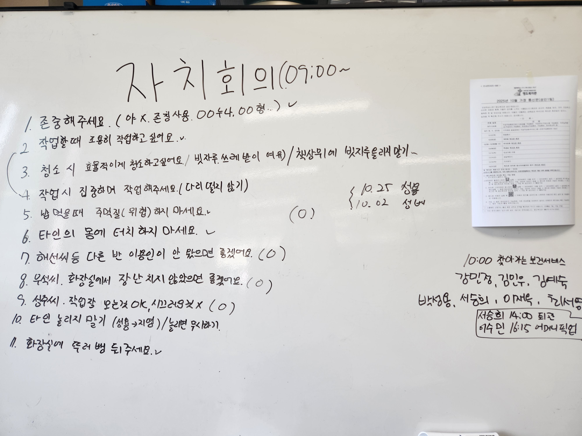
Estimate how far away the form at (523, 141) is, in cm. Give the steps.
Edge pixels: (523, 78), (523, 225)
Physical size ≈ 29.4 cm
Size in the image = 225 - 78 = 147 px
Focal length ≈ 390 px
Distance from the camera = focal length * physical size / size in the image = 390 * 29.4 / 147 = 78.0 cm
